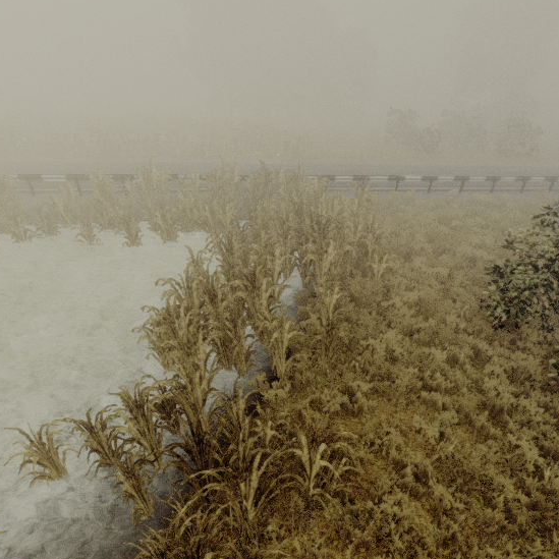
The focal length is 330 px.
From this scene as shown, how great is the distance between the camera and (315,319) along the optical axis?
24.9 ft

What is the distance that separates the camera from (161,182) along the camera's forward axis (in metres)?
15.4

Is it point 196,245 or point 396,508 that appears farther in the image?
point 196,245

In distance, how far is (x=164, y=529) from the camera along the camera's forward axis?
10.5ft

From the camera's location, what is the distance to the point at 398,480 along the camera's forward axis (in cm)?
449

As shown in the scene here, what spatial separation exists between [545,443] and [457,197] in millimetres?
15869

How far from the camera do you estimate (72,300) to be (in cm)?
1003

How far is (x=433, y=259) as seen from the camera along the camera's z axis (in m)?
10.0

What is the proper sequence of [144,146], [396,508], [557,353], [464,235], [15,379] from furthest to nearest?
[144,146] → [464,235] → [15,379] → [557,353] → [396,508]

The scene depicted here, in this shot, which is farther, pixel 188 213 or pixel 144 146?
pixel 144 146

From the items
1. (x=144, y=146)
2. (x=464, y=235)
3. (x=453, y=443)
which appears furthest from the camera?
(x=144, y=146)

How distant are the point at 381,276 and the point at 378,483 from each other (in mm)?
5432

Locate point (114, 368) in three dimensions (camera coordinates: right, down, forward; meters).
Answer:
(-3.60, 1.97, 7.30)

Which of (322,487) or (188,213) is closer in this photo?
(322,487)

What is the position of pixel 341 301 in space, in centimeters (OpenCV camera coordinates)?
(148, 54, 753)

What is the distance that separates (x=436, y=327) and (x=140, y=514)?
6.42m

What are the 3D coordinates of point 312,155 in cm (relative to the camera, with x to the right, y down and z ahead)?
(269, -982, 2641)

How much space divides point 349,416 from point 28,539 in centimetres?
493

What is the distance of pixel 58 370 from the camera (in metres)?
7.41

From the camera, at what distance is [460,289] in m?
8.96

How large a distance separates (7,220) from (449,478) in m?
14.9
